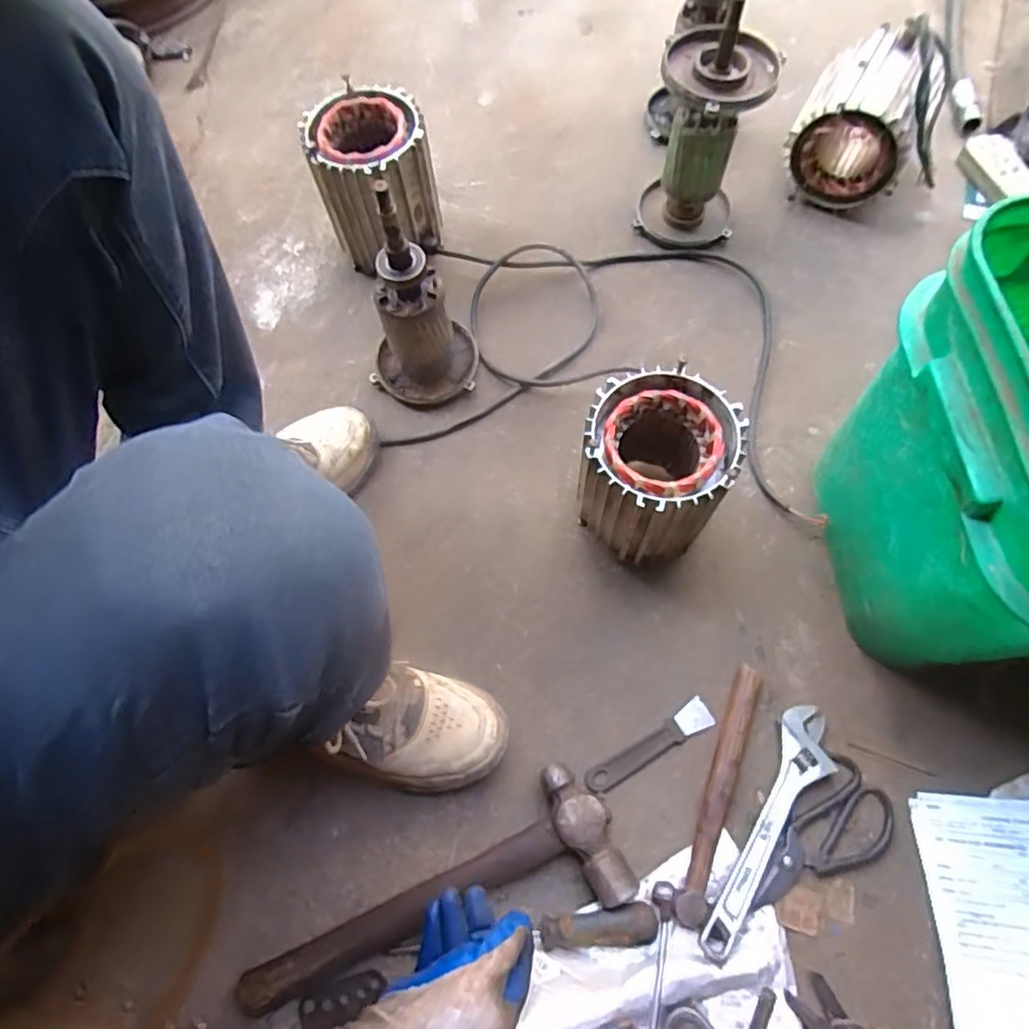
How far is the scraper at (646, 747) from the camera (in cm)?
63.3
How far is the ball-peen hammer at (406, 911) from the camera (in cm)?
57.9
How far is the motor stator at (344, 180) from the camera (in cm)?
81.3
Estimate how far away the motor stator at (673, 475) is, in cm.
64.9
